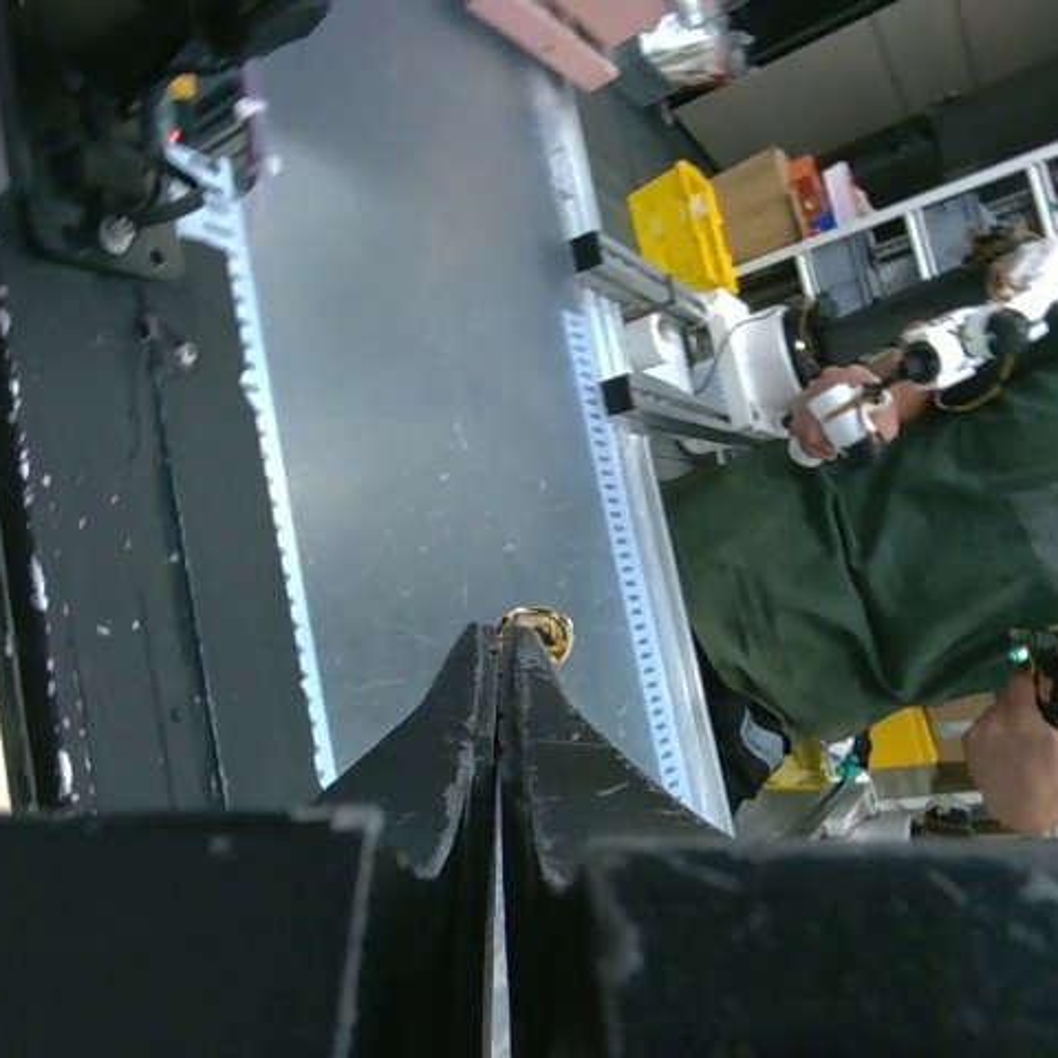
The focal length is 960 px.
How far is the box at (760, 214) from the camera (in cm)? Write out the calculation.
Real span ≈ 32.0 cm
Edges: (747, 161), (769, 251)
Span in the image = sqrt((769 - 747)^2 + (251 - 161)^2) = 93 px
Distance = focal length * real span / span in the image = 960 * 32.0 / 93 = 330.3 cm
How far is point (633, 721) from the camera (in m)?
0.677
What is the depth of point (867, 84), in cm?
332.2
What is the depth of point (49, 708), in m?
0.315
